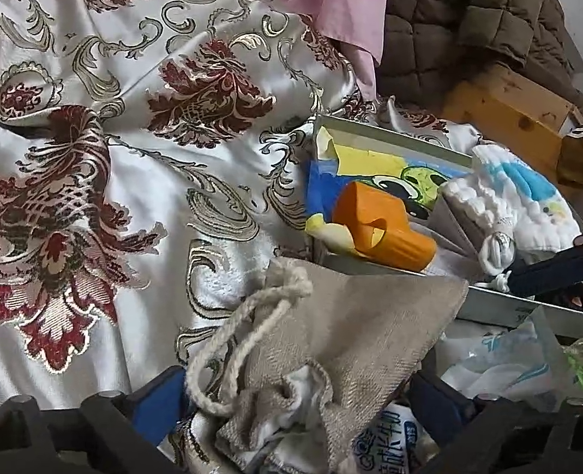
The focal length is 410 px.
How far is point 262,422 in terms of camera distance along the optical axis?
111mm

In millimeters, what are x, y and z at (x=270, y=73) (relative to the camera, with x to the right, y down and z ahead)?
(-26, -206, 484)

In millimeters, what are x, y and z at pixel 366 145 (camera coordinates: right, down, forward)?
(87, -108, 464)

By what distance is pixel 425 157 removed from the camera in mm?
471

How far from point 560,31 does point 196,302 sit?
1.096 metres

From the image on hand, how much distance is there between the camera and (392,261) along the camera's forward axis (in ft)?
0.804

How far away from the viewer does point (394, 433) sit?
138mm

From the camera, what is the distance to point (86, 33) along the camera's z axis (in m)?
0.331

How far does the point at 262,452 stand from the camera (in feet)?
0.368

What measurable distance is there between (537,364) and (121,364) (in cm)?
16.7

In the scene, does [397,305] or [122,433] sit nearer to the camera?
[122,433]

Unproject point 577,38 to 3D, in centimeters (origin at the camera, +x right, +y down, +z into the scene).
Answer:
(133.0, -98.9, 141.3)

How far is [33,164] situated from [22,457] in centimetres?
20.9

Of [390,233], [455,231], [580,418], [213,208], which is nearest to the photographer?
[580,418]

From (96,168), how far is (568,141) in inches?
26.47

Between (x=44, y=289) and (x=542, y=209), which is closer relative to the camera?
(x=44, y=289)

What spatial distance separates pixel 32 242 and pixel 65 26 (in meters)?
0.299

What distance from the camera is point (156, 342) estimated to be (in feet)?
0.508

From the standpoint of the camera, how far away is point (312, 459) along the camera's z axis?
109 mm

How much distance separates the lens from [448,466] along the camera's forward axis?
0.063 metres

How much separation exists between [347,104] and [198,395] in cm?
56.1

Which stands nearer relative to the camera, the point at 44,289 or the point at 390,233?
the point at 44,289

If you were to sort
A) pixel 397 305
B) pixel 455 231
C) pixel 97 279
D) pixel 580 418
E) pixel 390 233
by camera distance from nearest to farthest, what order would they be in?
pixel 580 418
pixel 97 279
pixel 397 305
pixel 390 233
pixel 455 231
